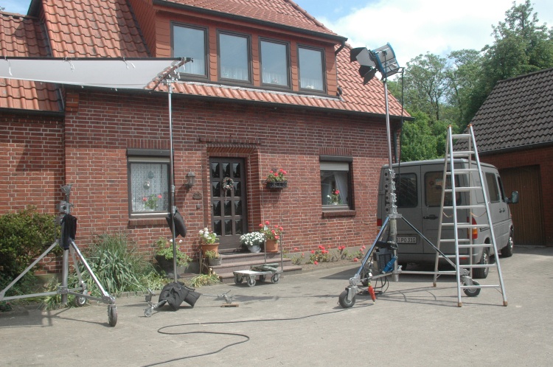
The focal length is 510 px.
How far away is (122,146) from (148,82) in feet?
8.39

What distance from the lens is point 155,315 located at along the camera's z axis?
720 cm

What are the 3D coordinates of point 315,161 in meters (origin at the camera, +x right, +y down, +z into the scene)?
(0.96, -0.56, 12.62)

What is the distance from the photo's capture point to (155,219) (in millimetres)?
10188

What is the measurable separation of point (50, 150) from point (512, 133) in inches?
519

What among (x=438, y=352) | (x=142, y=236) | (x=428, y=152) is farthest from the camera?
(x=428, y=152)

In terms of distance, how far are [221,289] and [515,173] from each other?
10752 millimetres

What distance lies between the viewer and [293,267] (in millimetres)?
11086

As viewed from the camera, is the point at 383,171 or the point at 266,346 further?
the point at 383,171

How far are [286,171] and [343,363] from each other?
770 centimetres

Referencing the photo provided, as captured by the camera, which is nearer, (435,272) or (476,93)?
(435,272)

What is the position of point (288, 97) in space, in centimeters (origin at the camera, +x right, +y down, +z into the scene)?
(30, -210, 1243)

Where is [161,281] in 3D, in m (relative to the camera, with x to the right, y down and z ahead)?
(-2.15, 1.83, 9.54)

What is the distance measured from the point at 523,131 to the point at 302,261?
8447 millimetres

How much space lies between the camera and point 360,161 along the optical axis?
13.4 metres

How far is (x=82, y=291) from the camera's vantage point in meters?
7.38

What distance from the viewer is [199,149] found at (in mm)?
11000

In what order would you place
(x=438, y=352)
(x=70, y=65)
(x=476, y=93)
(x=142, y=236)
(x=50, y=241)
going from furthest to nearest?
(x=476, y=93) → (x=142, y=236) → (x=50, y=241) → (x=70, y=65) → (x=438, y=352)

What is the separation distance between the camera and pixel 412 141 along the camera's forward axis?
3281 centimetres

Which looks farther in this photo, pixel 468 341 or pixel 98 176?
pixel 98 176

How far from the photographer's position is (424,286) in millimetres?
8633

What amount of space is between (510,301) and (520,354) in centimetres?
255

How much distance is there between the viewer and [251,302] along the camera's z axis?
7.92 metres
